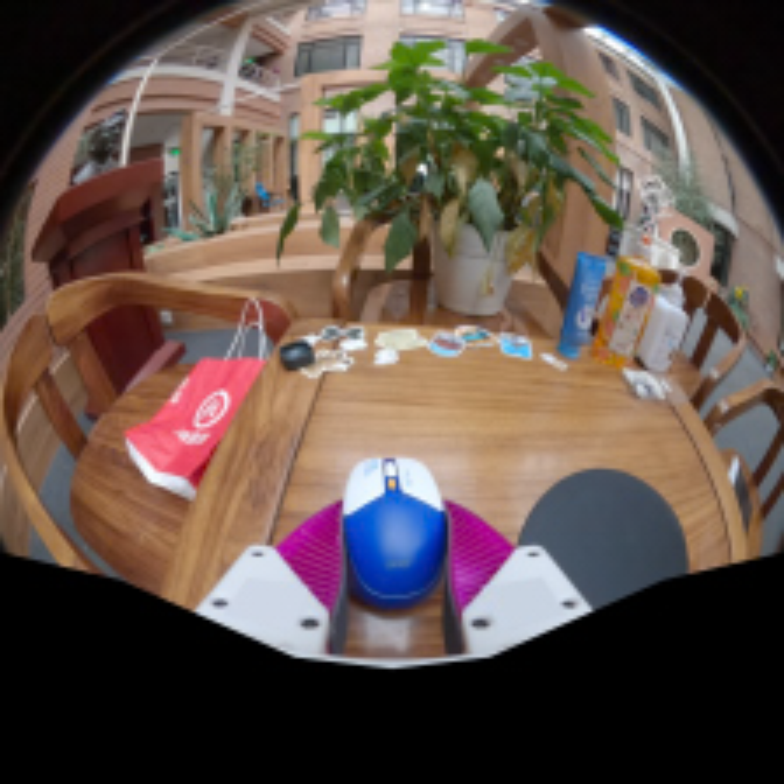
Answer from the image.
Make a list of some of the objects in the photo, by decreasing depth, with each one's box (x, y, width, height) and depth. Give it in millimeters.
- wooden chair: [332, 217, 238, 105]; 678 mm
- sticker: [455, 326, 42, 20]; 438 mm
- sticker: [374, 329, 53, 21]; 420 mm
- sticker: [500, 332, 32, 28]; 420 mm
- sticker: [427, 332, 39, 25]; 410 mm
- red paper bag: [126, 312, 140, 188]; 383 mm
- small black object: [280, 340, 35, 31]; 348 mm
- blue bottle: [556, 252, 50, 108]; 325 mm
- orange bottle: [592, 238, 70, 130]; 307 mm

